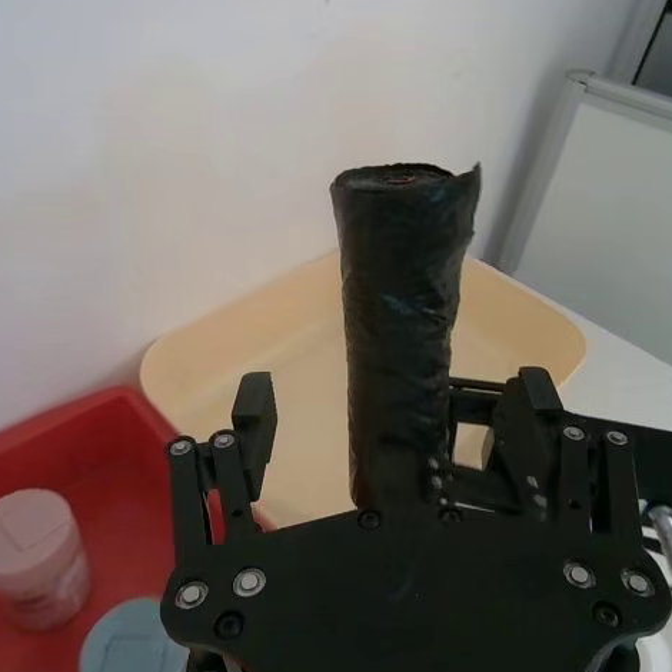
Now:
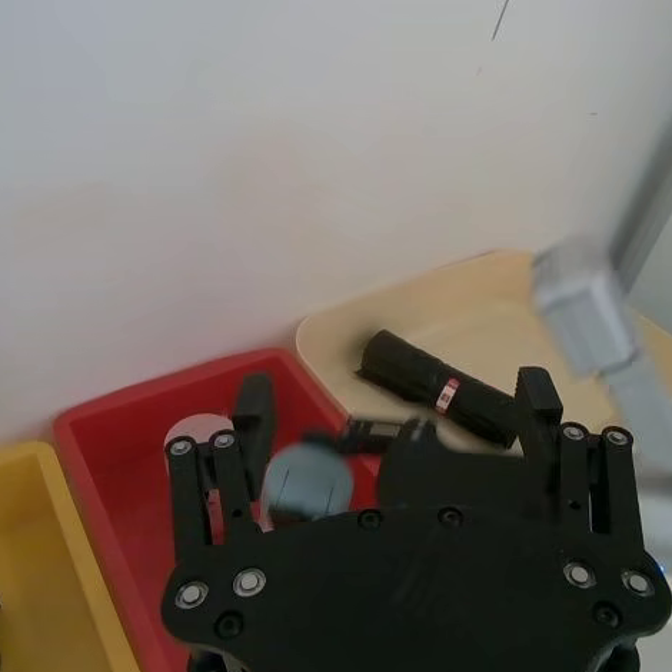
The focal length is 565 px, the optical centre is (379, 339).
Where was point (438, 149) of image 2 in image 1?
[281, 133]
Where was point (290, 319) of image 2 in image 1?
[134, 348]
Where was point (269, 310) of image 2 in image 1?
[101, 345]
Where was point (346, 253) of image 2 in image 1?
[189, 265]
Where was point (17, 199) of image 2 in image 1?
out of view
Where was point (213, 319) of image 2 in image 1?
[23, 368]
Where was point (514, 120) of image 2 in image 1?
[368, 92]
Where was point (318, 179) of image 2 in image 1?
[129, 186]
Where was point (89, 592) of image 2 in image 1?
out of view
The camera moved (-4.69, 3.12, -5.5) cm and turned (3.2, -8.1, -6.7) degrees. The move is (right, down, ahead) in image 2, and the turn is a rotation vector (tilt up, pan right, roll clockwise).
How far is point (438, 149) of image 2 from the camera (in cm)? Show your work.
Match in image 1: (281, 133)
Lens distortion: small
Without the rotation = (281, 133) rotated by (-3.2, 8.1, 6.7) degrees = (385, 165)
Disparity in x = 385 − 438 = -53 px
Pixels from centre = 385 − 379 = 6 px
Depth = (focal length × move right − pixels from centre × move ahead) ÷ disparity = (565 × (-4.69) − 6 × (-5.5)) ÷ (-53) = (-2649.85 − (-33)) ÷ (-53) = -2616.85 ÷ (-53) = 49.4 cm
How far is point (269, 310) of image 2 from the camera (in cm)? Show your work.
Match in image 1: (101, 345)
Lens distortion: small
Without the rotation = (101, 345) rotated by (-3.2, 8.1, 6.7) degrees = (193, 349)
Disparity in x = 193 − 269 = -76 px
Pixels from centre = 193 − 379 = -186 px
Depth = (focal length × move right − pixels from centre × move ahead) ÷ disparity = (565 × (-4.69) − (-186) × (-5.5)) ÷ (-76) = (-2649.85 − 1023) ÷ (-76) = -3672.85 ÷ (-76) = 48.3 cm
